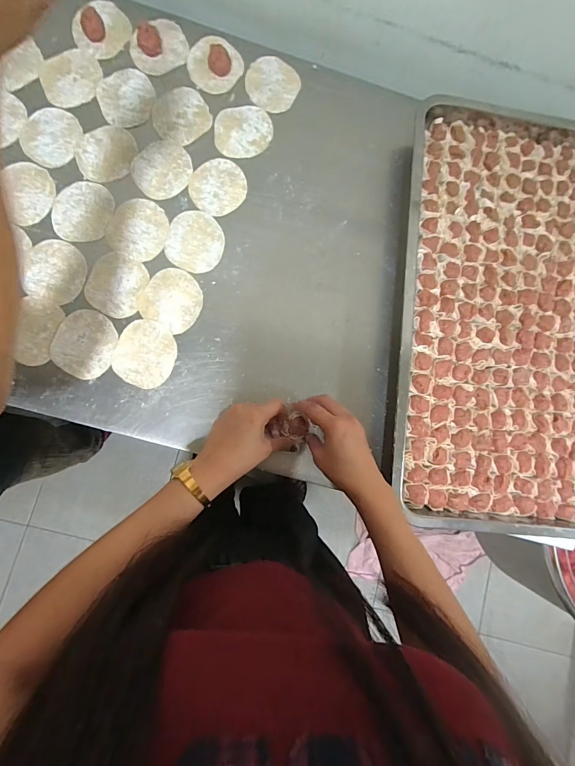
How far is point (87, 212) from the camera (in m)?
0.48
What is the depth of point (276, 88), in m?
0.53
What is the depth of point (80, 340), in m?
0.46
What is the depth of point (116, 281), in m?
0.47
